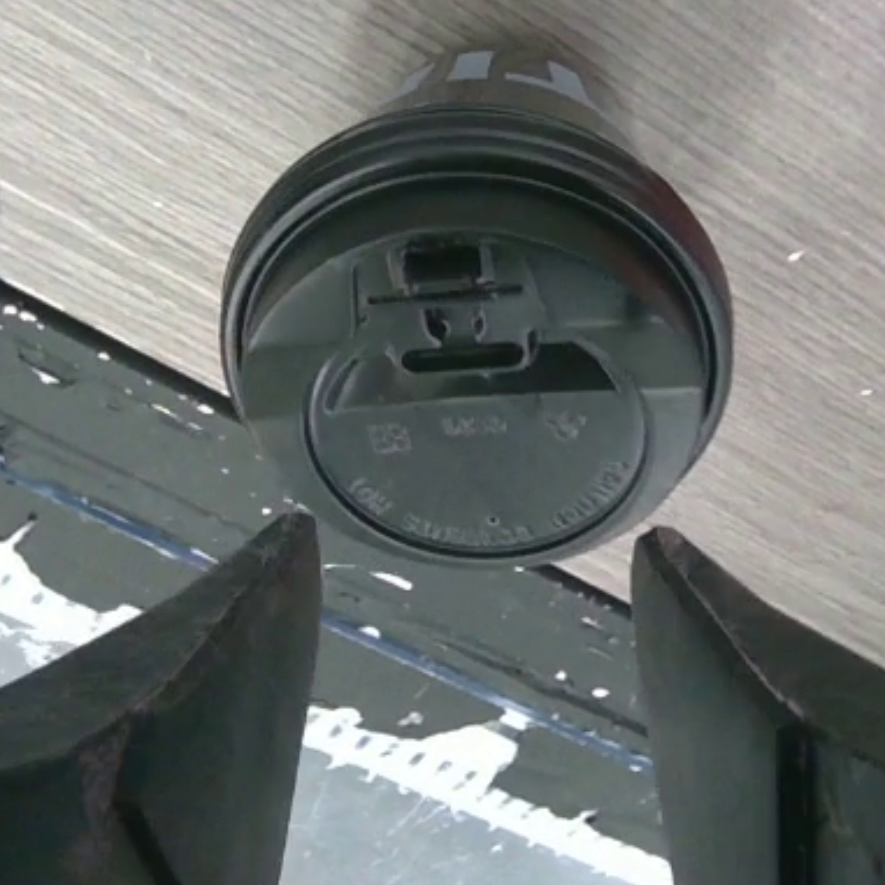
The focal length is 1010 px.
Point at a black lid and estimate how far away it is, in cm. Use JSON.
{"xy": [475, 300], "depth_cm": 15.2}
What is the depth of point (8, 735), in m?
0.070
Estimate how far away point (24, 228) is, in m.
0.275
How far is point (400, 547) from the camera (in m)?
0.189
